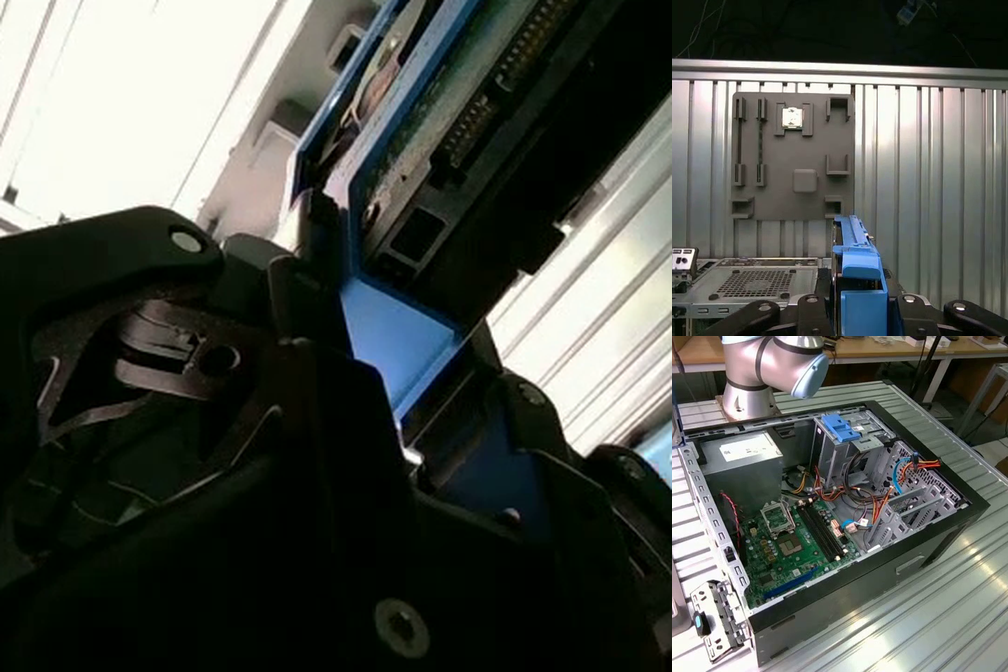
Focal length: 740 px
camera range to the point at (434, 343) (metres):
0.13
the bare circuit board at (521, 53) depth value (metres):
0.12
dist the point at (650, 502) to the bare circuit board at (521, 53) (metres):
0.07
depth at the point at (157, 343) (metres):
0.11
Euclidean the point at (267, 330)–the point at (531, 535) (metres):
0.05
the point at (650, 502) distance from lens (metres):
0.12
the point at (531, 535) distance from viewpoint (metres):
0.10
